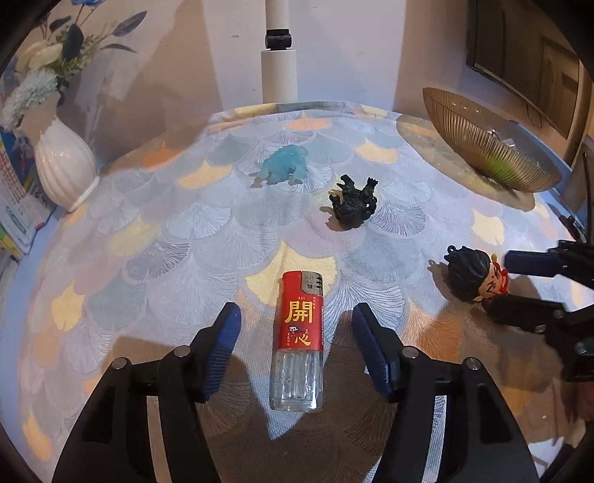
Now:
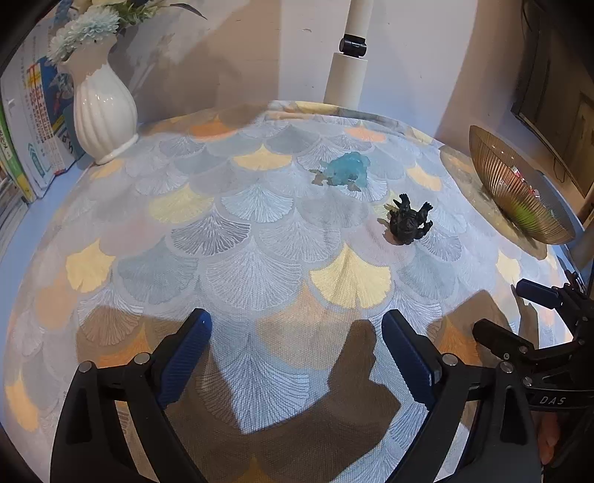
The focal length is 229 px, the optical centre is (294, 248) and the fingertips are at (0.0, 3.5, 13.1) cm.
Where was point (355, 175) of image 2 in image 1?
[292, 168]
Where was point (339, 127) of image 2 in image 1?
[279, 124]
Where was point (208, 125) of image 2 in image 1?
[157, 153]
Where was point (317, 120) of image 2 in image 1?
[256, 122]
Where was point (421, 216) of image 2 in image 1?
[365, 194]
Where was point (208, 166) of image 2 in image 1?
[156, 194]
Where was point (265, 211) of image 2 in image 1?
[204, 227]
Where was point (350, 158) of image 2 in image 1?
[282, 152]
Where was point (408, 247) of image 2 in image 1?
[356, 230]
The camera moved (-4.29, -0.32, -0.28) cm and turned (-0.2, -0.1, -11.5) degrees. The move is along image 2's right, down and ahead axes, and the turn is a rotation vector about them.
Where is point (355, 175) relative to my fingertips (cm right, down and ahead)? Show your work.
In image 1: (292, 168)
Lens distortion: small
With the camera's turn undone = (292, 168) rotated by (0.2, 0.1, 11.5) degrees = (308, 168)
Parallax in x = 308 - 355 = -47 px
Pixels from centre = 308 - 294 = 14 px
Depth = (focal length · move right - pixels from centre · move ahead) / parallax = (229 · (-4.29) - 14 · (-0.28)) / (-47) = (-982.41 - (-3.92)) / (-47) = -978.49 / (-47) = 20.8 cm
Right of the camera ≈ 5.9 cm
Down from the camera ≈ -7.1 cm
From the fingertips = (right, down, depth) - fingertips = (5.9, -7.1, 20.8) - (0.0, 3.5, 13.1) = (5.9, -10.6, 7.7) cm
Is that point where the fingertips would close? no
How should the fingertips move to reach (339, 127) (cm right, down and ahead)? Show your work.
In image 1: (279, 124)
Lens distortion: too large to triangulate
Depth ≈ 25.0 cm
Right of the camera ≈ 5.6 cm
Down from the camera ≈ -14.8 cm
From the fingertips = (right, down, depth) - fingertips = (5.6, -14.8, 25.0) - (0.0, 3.5, 13.1) = (5.6, -18.3, 11.9) cm
Is that point where the fingertips would close? no
